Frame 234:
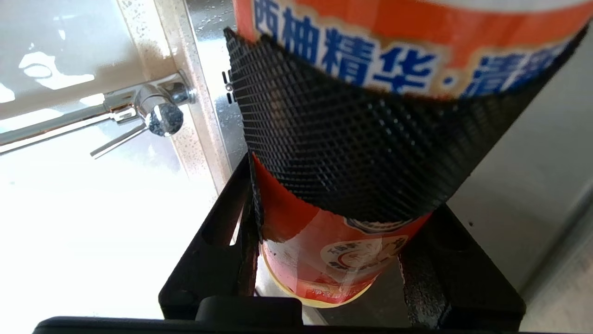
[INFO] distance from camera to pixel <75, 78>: 38.5 cm
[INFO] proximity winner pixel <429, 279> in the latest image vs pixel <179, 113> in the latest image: pixel <429, 279> in the latest image
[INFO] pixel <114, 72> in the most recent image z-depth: 40.9 cm
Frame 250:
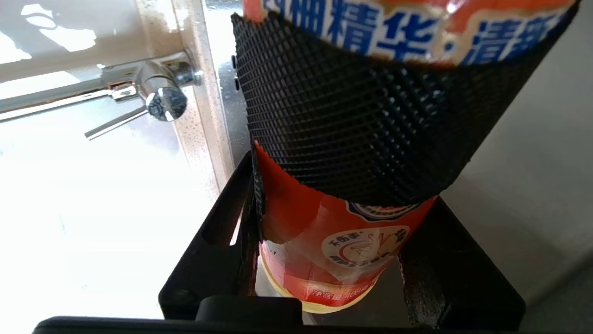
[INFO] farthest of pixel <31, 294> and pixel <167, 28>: pixel <31, 294>
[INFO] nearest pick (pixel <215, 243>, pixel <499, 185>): pixel <215, 243>
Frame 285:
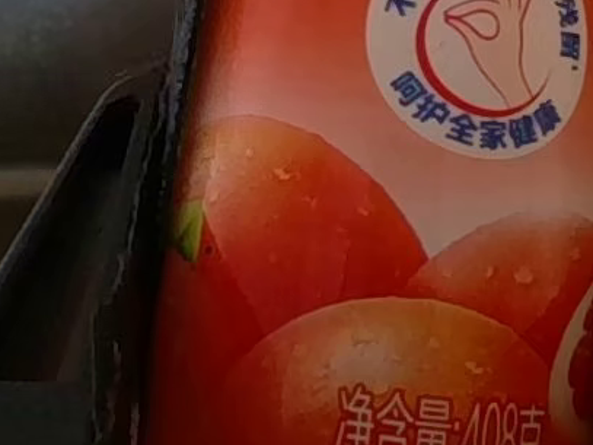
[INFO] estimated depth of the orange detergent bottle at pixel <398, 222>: 9.3 cm
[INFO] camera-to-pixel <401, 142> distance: 9.3 cm
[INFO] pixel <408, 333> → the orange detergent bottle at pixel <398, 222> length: 1.1 cm
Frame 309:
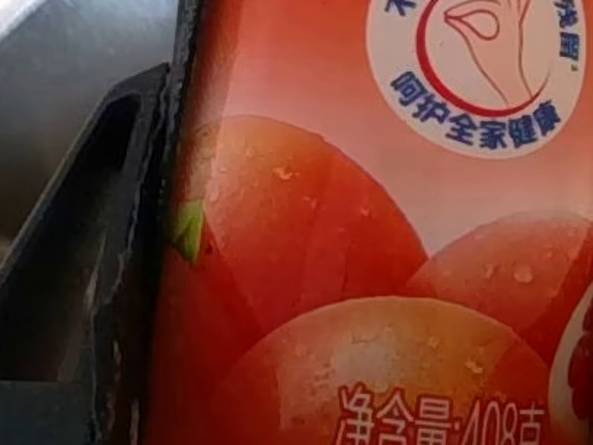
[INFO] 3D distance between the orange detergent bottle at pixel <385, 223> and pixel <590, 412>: 3.1 cm
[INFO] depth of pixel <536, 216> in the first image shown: 30.7 cm
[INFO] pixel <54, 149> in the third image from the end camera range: 40.7 cm
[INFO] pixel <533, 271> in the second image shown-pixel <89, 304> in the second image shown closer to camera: pixel <533, 271> in the second image shown
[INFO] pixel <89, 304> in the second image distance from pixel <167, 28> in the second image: 54.0 cm
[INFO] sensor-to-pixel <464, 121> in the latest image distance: 9.3 cm
